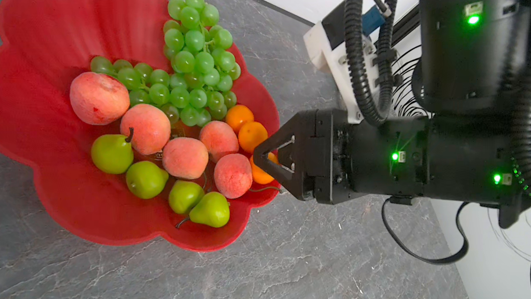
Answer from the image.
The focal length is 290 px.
**Is the green pear at <212, 210> more than 5 centimetres wide, edge to edge? Answer yes or no.**
No.

